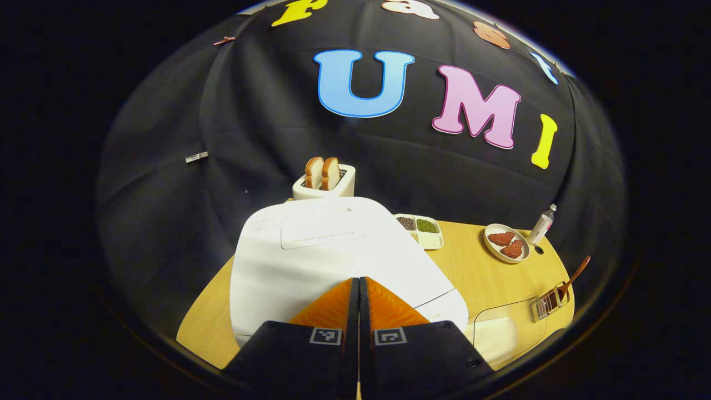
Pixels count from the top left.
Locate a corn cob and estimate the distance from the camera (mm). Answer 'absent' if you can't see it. absent
What depth does the camera see the toaster at? Tell me briefly. Answer 'absent' if you can't see it. Roughly 432 millimeters.
